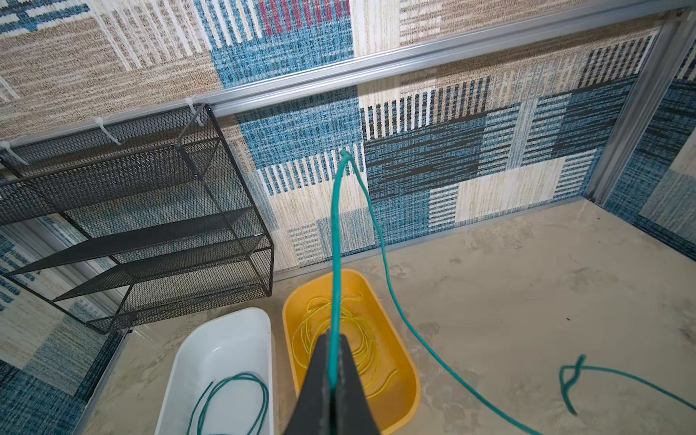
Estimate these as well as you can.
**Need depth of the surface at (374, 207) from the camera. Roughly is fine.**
Estimated at 57 centimeters.

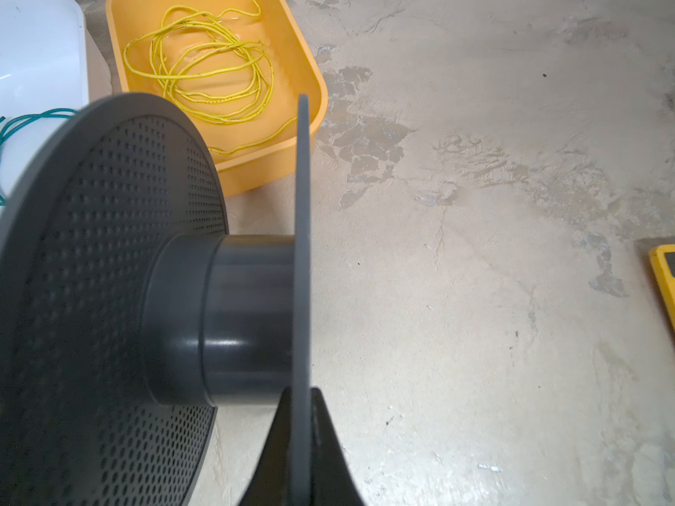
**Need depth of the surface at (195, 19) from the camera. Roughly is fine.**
Estimated at 31 centimeters.

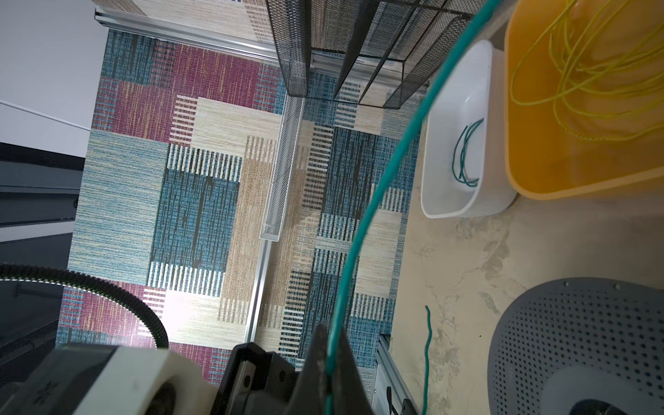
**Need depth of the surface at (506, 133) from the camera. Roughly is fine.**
Estimated at 26 centimeters.

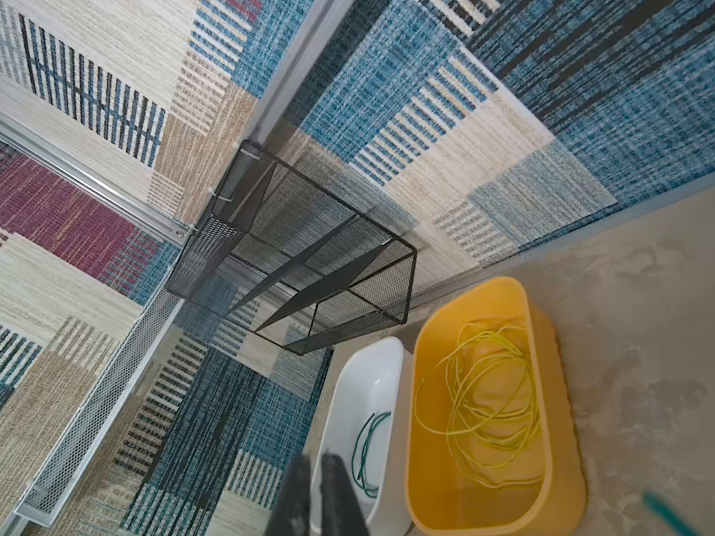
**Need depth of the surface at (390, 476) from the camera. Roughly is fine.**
Estimated at 47 centimeters.

